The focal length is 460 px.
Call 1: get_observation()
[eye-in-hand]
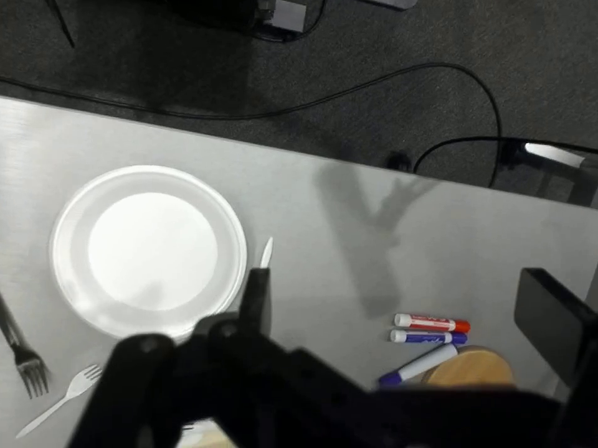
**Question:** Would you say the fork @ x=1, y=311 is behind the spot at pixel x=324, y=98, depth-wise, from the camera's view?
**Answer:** No.

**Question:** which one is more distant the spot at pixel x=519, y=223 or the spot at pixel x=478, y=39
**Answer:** Checking the spot at pixel x=519, y=223 against the spot at pixel x=478, y=39, the farther from the camera turns out to be the spot at pixel x=478, y=39.

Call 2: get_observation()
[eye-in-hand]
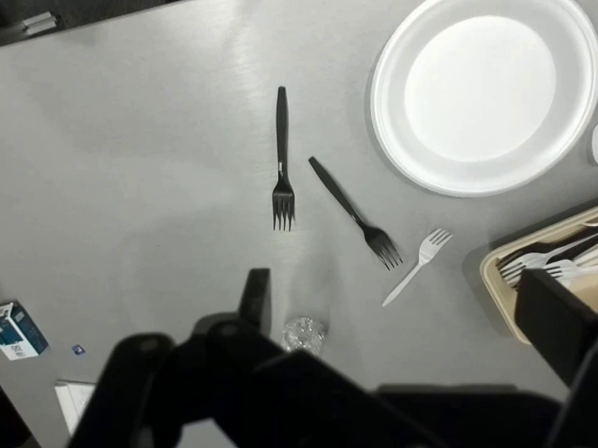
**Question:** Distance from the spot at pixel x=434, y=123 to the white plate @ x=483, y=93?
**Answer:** The actual distance between the white plate @ x=483, y=93 and the spot at pixel x=434, y=123 is close to 0.06 meters.

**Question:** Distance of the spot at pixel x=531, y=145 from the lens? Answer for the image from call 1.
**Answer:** The picture puts the spot at pixel x=531, y=145 at a depth of 1.38 meters.

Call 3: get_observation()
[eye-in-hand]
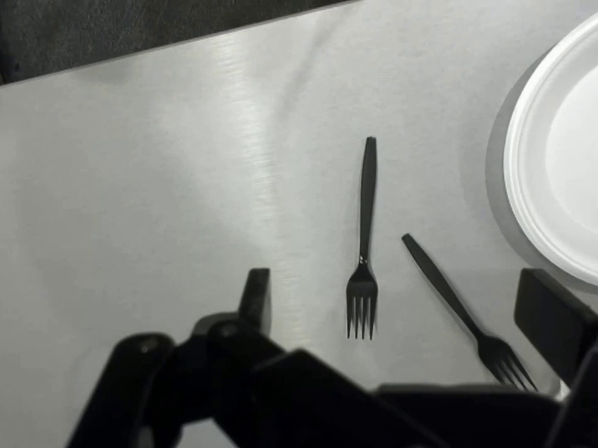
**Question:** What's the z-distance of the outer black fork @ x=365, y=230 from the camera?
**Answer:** The camera depth at the outer black fork @ x=365, y=230 is 0.40 meters.

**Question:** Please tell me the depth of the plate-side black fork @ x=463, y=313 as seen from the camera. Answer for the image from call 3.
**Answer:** The picture puts the plate-side black fork @ x=463, y=313 at a depth of 0.40 meters.

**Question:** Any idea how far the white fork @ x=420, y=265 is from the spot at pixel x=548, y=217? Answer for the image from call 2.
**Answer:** The white fork @ x=420, y=265 and the spot at pixel x=548, y=217 are 0.16 meters apart.

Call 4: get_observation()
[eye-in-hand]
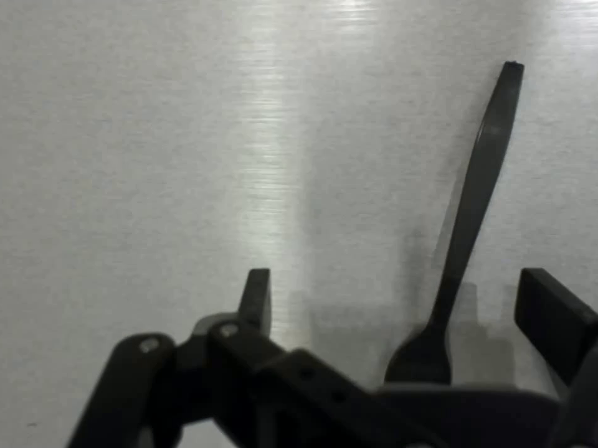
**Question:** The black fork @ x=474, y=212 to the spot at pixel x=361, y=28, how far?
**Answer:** distance from the black fork @ x=474, y=212 to the spot at pixel x=361, y=28 is roughly 0.09 meters

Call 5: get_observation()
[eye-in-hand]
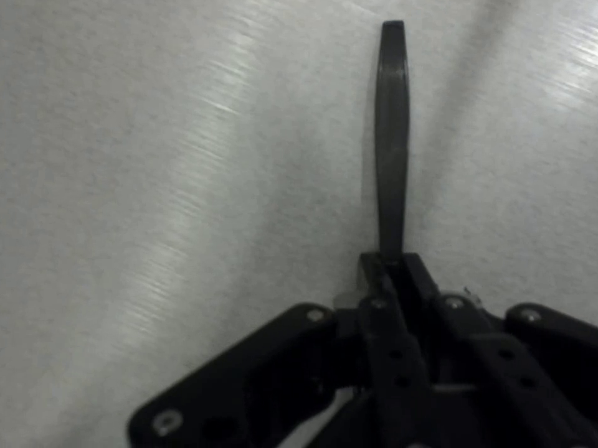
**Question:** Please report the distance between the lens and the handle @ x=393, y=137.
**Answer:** In this image, the depth of the handle @ x=393, y=137 is roughly 0.17 meters.

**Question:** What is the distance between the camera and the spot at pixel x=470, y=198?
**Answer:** Measured from the camera, the spot at pixel x=470, y=198 is 0.17 meters away.

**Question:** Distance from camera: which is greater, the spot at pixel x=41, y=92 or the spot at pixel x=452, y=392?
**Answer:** As for the spot at pixel x=41, y=92 and the spot at pixel x=452, y=392, the farther away is the spot at pixel x=41, y=92.

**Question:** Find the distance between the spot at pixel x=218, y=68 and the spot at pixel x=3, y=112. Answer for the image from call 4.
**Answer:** The estimated distance from the spot at pixel x=3, y=112 to the spot at pixel x=218, y=68 is 0.11 meters.

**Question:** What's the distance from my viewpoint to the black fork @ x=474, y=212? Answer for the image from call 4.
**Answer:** In camera coordinates, the black fork @ x=474, y=212 has a depth of 0.18 meters.

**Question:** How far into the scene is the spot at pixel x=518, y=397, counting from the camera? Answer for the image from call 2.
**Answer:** In camera coordinates, the spot at pixel x=518, y=397 has a depth of 0.09 meters.

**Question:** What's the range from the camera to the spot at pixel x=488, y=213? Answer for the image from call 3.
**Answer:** From where the picture was taken, the spot at pixel x=488, y=213 is about 0.38 meters away.

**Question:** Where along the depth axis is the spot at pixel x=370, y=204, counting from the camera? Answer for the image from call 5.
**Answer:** From the lens, the spot at pixel x=370, y=204 is about 0.17 meters away.

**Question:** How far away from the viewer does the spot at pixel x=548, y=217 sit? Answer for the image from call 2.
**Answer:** The distance between the camera and the spot at pixel x=548, y=217 comes out to 0.55 meters.

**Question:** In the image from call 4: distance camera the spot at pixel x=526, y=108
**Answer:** The range from the camera to the spot at pixel x=526, y=108 is 0.18 meters.

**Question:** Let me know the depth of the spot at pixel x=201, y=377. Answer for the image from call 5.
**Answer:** The picture puts the spot at pixel x=201, y=377 at a depth of 0.10 meters.

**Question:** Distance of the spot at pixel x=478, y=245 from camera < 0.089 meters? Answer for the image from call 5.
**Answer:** No.

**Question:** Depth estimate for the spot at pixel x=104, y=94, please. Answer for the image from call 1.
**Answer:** The camera depth at the spot at pixel x=104, y=94 is 1.20 meters.

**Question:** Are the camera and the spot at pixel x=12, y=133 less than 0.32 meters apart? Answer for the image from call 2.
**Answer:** No.

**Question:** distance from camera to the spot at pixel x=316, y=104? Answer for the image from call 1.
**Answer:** Looking through the camera, the spot at pixel x=316, y=104 is about 1.32 meters away.

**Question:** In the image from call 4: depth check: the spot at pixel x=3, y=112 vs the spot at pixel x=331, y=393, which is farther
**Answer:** Seen from the camera, of the spot at pixel x=3, y=112 and the spot at pixel x=331, y=393 the further one is the spot at pixel x=3, y=112.

